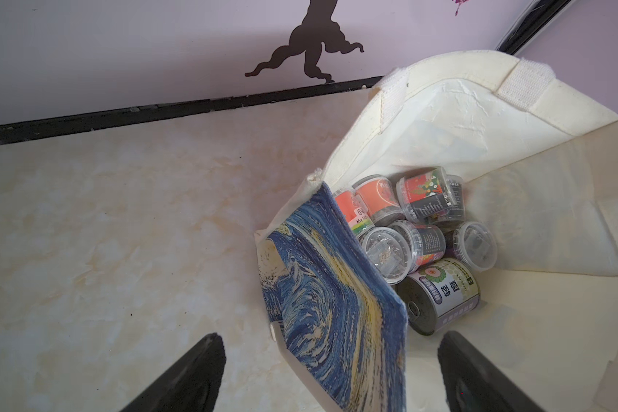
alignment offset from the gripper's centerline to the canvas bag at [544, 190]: right: 27.0 centimeters, down: 2.9 centimeters
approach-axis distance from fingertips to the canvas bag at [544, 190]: 22.0 centimeters
